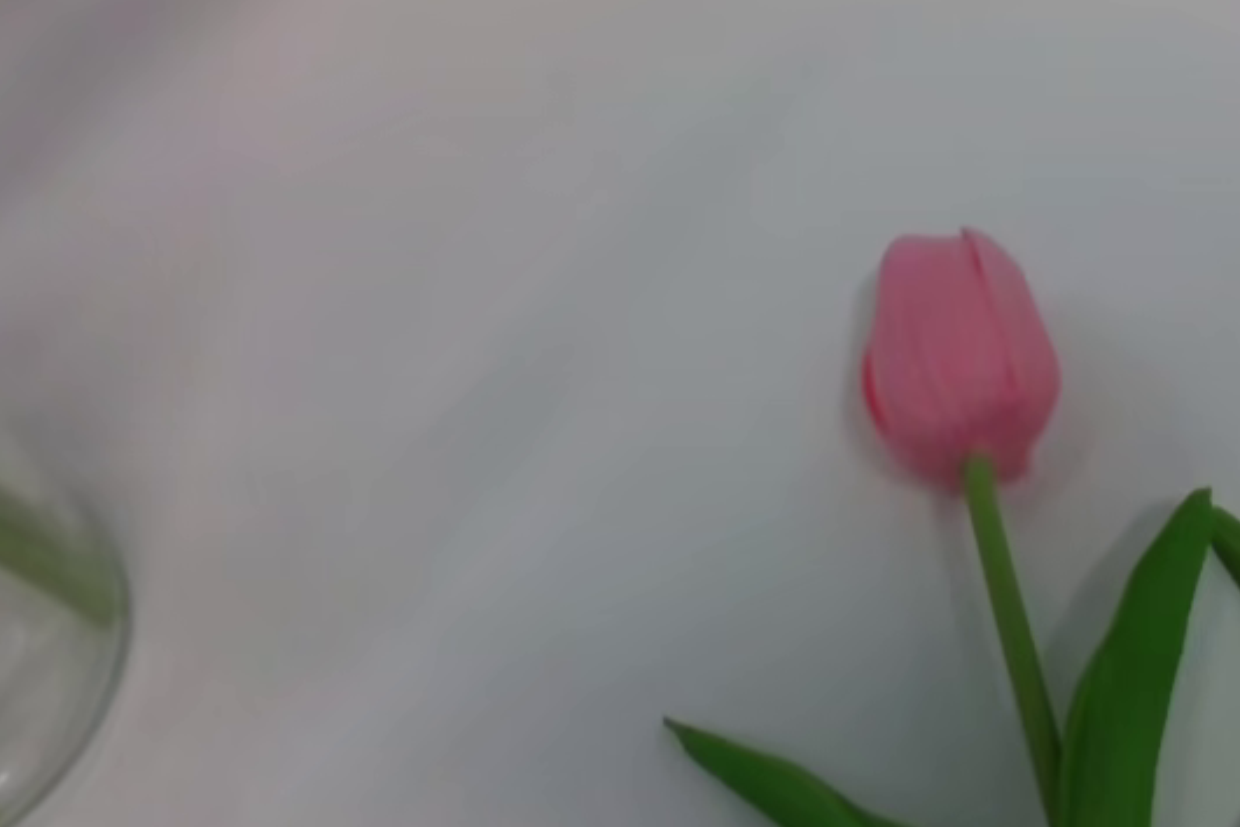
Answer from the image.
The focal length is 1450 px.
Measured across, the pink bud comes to 32 mm.
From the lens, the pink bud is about 240 mm away.
